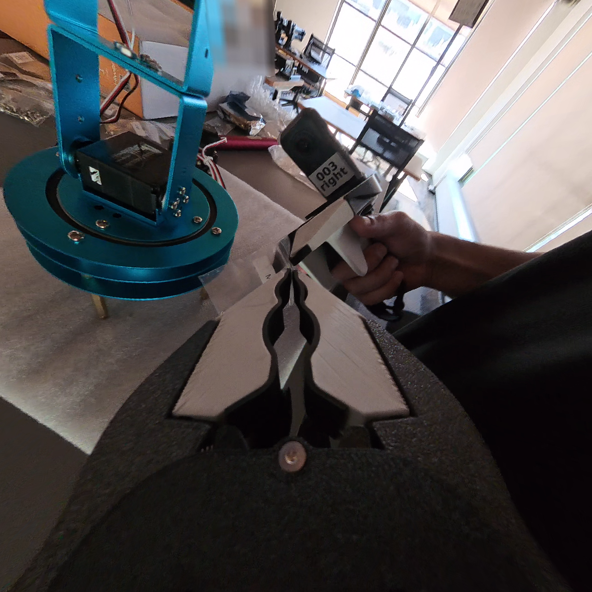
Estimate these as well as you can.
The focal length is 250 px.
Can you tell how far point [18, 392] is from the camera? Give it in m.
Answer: 0.136 meters
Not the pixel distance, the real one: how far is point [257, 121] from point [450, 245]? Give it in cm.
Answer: 41.9 centimeters
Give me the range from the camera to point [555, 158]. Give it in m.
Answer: 2.240 meters
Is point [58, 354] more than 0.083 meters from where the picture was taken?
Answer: Yes
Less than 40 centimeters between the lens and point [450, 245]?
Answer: Yes
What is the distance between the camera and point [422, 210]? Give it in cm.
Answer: 391.5 centimeters
